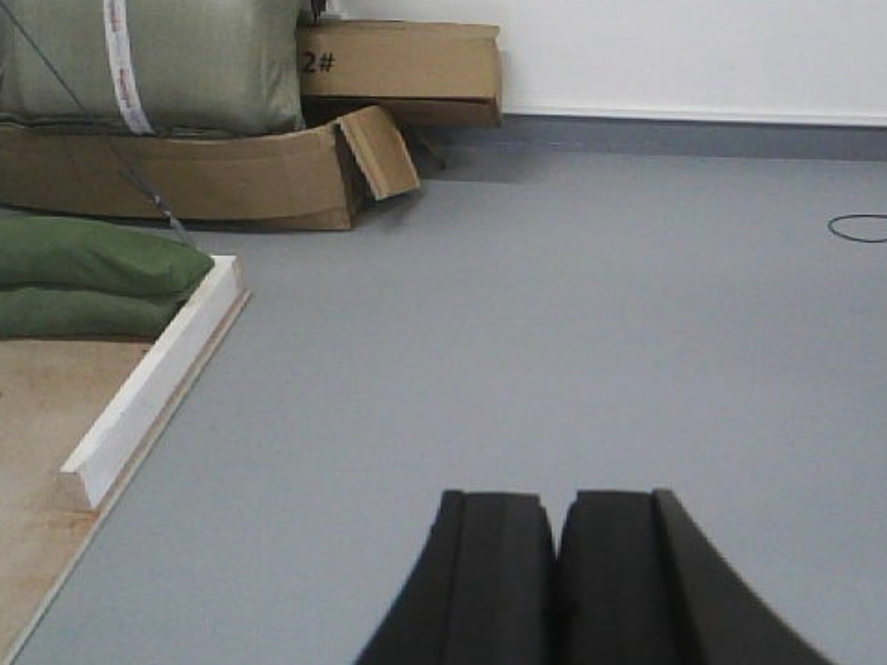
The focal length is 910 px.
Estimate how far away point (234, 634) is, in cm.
119.9
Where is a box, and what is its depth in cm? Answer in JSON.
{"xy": [432, 75], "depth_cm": 225.8}
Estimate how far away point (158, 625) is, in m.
1.208
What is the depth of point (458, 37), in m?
2.272
